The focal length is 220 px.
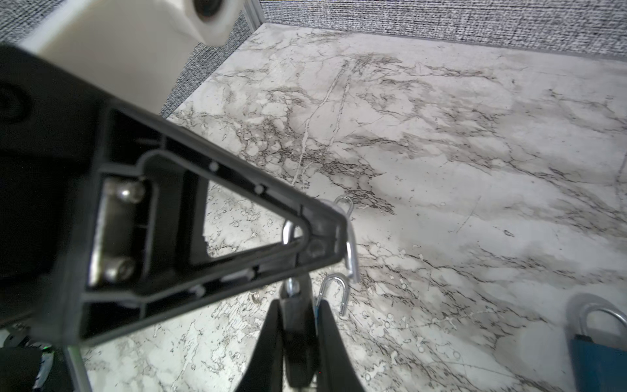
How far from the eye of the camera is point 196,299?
2.57 inches

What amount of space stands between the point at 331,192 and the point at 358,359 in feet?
0.594

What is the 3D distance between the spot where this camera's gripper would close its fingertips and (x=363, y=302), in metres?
0.170

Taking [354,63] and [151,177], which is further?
[354,63]

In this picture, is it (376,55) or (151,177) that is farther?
(376,55)

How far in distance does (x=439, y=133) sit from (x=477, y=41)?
0.222 m

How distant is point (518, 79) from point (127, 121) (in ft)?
1.482

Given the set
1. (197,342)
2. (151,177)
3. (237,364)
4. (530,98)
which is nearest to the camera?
(151,177)

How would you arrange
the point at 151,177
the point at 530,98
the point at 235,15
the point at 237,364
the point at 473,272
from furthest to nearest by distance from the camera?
the point at 530,98
the point at 237,364
the point at 473,272
the point at 235,15
the point at 151,177

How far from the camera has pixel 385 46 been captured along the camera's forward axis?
0.430 metres

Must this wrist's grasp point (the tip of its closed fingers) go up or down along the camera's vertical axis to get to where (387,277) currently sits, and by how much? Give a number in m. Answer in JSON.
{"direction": "down", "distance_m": 0.042}

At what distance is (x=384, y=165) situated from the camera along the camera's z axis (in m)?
0.308

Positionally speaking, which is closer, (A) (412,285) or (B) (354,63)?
(A) (412,285)

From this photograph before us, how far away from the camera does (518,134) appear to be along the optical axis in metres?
0.275

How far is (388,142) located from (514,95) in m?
0.176

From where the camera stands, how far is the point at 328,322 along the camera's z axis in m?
0.078

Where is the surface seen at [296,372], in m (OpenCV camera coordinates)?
(-0.003, 0.057, 0.072)

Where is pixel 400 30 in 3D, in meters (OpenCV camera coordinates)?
(0.195, -0.298, 0.443)

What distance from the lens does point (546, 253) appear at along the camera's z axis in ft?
0.699

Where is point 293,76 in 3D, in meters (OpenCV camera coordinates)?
(-0.024, -0.223, 0.468)

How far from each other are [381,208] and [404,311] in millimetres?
110

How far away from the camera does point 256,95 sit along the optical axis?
47.5cm

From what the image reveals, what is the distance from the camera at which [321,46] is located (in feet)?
1.616

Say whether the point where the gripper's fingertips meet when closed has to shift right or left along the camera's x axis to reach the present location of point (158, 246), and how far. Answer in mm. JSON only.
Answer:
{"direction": "left", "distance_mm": 46}

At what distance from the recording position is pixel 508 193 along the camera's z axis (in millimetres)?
247

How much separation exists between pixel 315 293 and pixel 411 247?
0.121 m

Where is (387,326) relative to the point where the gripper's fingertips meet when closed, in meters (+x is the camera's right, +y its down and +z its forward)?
(0.085, 0.080, 0.127)
